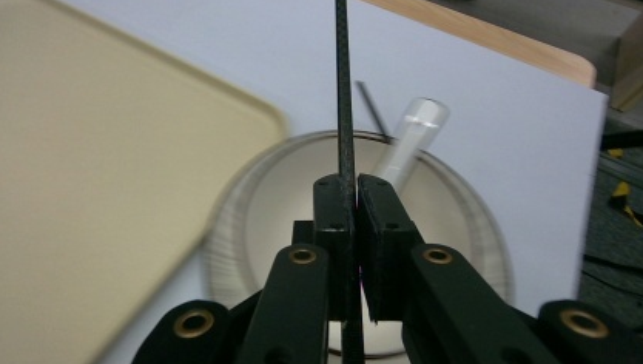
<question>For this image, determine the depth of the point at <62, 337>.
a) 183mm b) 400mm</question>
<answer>a</answer>
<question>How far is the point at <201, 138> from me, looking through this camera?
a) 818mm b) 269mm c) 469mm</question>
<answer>b</answer>
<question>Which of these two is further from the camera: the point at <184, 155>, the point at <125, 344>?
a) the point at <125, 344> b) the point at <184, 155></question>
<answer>b</answer>
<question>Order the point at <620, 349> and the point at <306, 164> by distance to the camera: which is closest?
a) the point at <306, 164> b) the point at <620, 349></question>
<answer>b</answer>
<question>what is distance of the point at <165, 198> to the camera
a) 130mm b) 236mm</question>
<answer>b</answer>
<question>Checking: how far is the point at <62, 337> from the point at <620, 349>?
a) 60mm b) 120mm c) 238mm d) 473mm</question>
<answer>c</answer>
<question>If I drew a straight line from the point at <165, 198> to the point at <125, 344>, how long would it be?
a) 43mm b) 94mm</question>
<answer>b</answer>
